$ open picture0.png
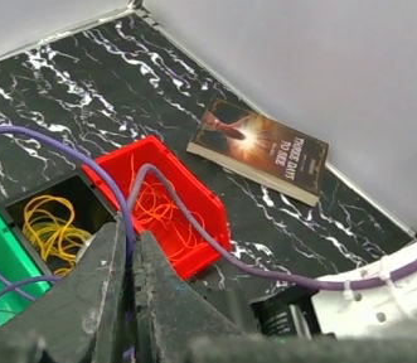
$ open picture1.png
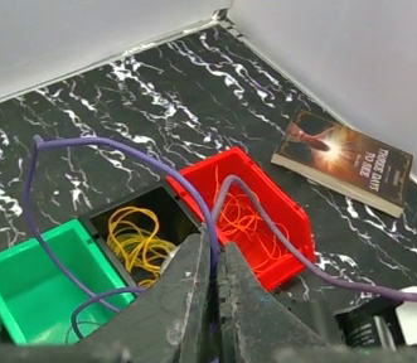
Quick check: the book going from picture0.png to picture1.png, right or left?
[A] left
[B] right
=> B
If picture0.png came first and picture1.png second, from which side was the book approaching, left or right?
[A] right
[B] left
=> B
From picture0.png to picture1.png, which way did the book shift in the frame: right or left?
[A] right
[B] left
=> A
